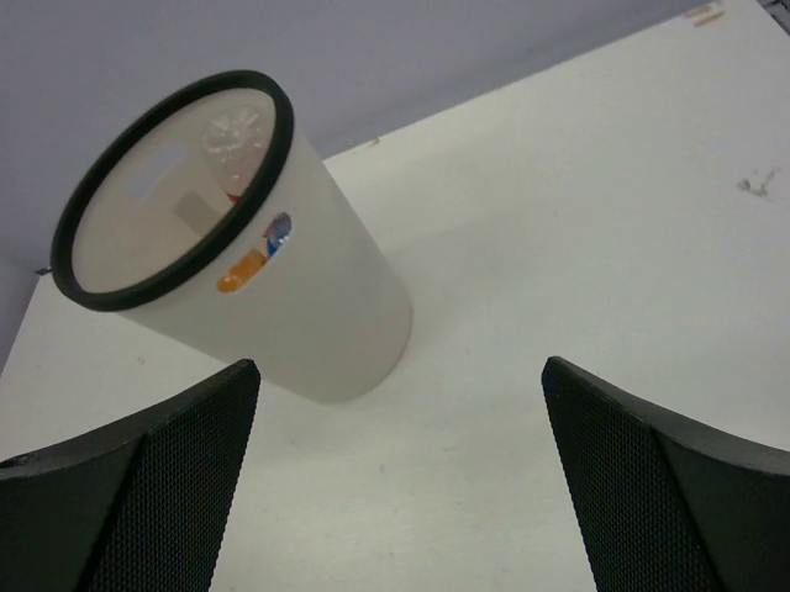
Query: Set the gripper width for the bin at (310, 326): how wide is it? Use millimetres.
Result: Maybe 162 mm.
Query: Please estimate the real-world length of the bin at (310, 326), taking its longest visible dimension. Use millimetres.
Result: Estimated 273 mm.
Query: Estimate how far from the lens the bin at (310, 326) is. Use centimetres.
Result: Close to 35.4 cm.
